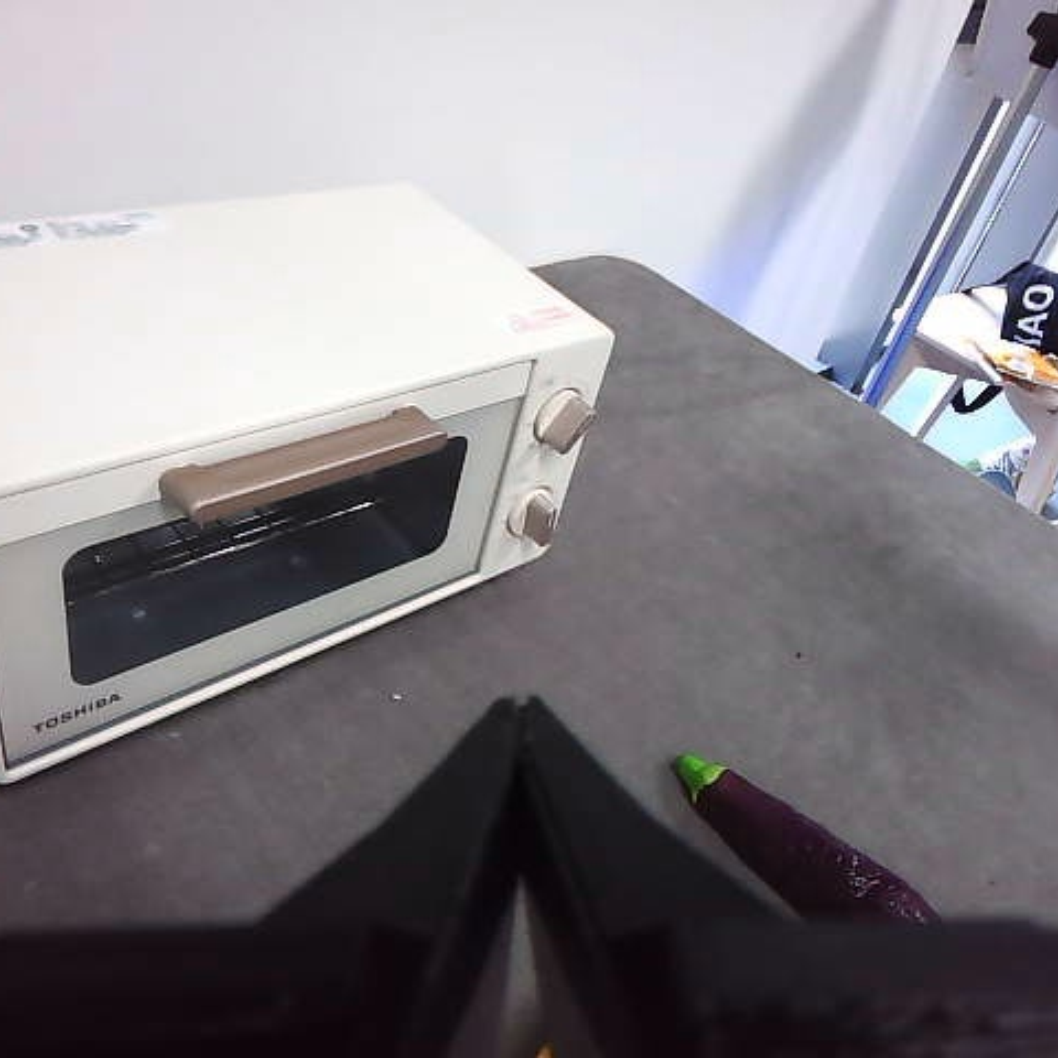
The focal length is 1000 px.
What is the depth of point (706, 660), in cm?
68.4
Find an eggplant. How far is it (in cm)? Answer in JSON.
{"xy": [821, 876], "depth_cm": 53.1}
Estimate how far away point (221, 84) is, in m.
0.762
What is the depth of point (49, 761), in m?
0.489
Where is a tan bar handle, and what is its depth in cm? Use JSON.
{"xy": [219, 490], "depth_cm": 41.5}
